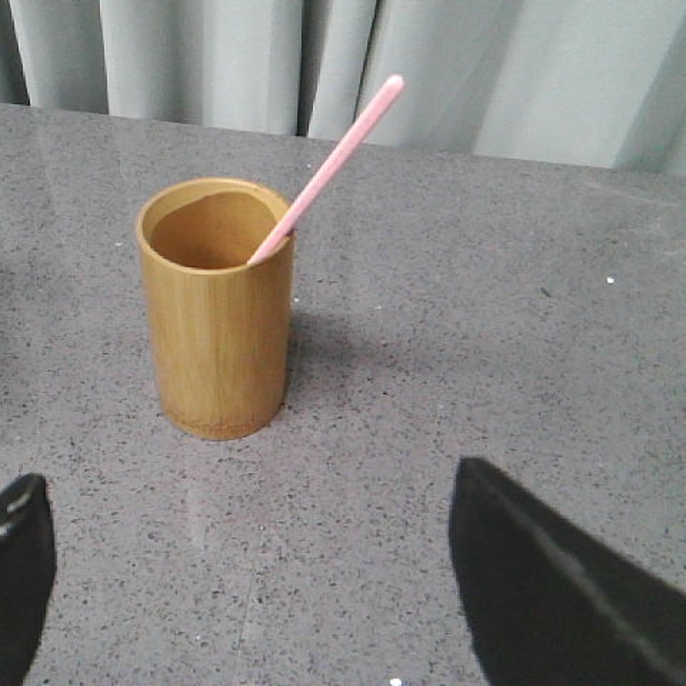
Question: Which is more close to camera, the bamboo cylinder near (217, 310) or the pink chopstick near (392, 86)?
[1] the pink chopstick [2] the bamboo cylinder
Answer: [1] the pink chopstick

Question: Using depth, how far is the pink chopstick near (392, 86) from the bamboo cylinder near (217, 310)?
[1] 2.7 inches [2] 5.0 inches
Answer: [2] 5.0 inches

Question: Planning a pinch grasp on the bamboo cylinder near (217, 310): how wide is it?
[1] 0.6 inches [2] 1.0 inches [3] 1.7 inches [4] 2.9 inches
Answer: [4] 2.9 inches

Question: How long is it, the bamboo cylinder near (217, 310)?
[1] 11.0 inches [2] 5.8 inches
Answer: [2] 5.8 inches

